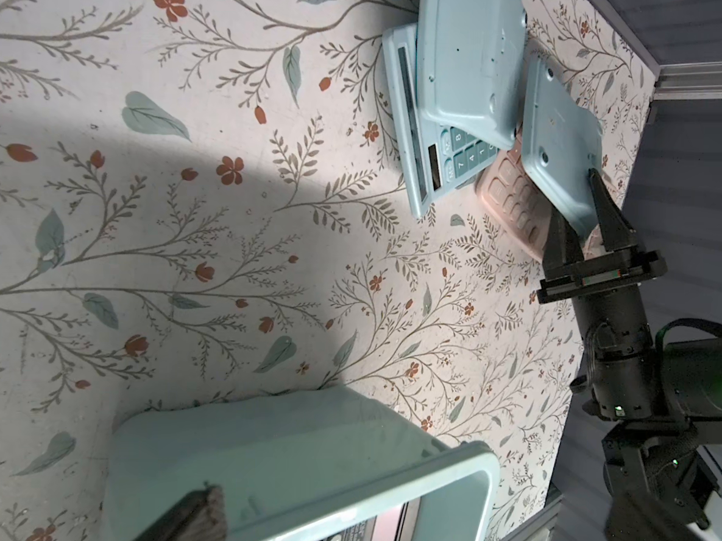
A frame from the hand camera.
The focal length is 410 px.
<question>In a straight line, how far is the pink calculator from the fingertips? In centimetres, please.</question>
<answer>35.8</answer>
